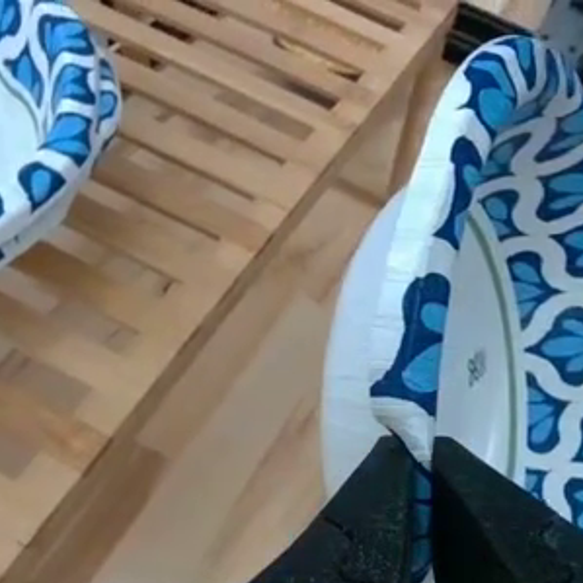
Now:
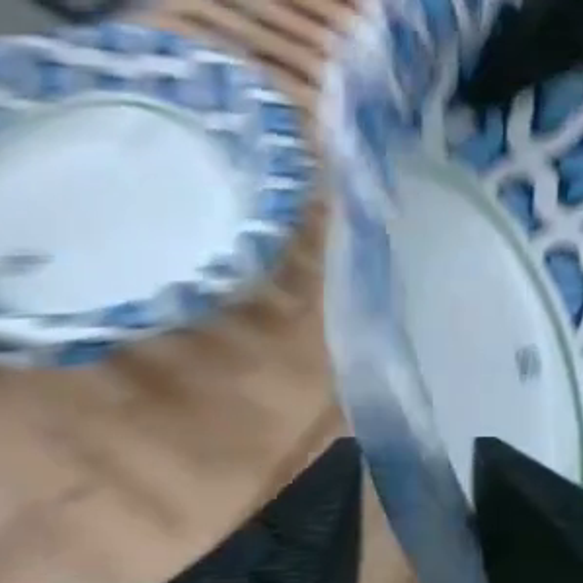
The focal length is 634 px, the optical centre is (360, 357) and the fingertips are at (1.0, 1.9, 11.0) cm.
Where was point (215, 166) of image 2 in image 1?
[7, 103]
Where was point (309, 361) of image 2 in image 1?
[130, 319]
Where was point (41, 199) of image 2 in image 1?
out of view
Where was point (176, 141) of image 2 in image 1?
out of view
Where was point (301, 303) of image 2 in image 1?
[103, 245]
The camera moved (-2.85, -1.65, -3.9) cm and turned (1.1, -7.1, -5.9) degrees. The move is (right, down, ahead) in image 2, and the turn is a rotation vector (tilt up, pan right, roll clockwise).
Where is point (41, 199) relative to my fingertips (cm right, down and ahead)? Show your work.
In image 1: out of view, so can't triangulate
Depth by eye ~ 29.1 cm
Right of the camera ~ -14.8 cm
Down from the camera ~ -7.3 cm
From the fingertips = (right, down, depth) - fingertips = (-14.8, -7.3, 29.1) - (1.0, 1.9, 11.0) = (-15.8, -9.2, 18.1) cm
Between the fingers? no
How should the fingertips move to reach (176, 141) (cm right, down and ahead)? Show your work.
In image 1: out of view, so can't triangulate
Depth by eye ~ 31.0 cm
Right of the camera ~ -9.1 cm
Down from the camera ~ -10.7 cm
From the fingertips = (right, down, depth) - fingertips = (-9.1, -10.7, 31.0) - (1.0, 1.9, 11.0) = (-10.1, -12.6, 20.0) cm
Between the fingers? no
